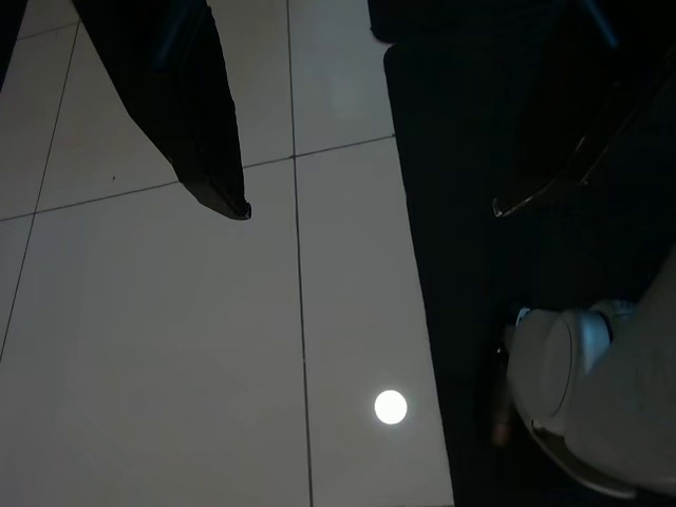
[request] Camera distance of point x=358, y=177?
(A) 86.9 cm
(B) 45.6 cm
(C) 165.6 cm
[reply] B
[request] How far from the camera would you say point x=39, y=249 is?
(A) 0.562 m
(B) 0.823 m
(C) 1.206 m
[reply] A
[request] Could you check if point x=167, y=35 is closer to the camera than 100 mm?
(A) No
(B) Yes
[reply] B
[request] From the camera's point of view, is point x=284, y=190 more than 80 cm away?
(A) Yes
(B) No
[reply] B
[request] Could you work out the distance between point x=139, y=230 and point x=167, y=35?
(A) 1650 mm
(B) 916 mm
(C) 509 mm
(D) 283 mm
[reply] C
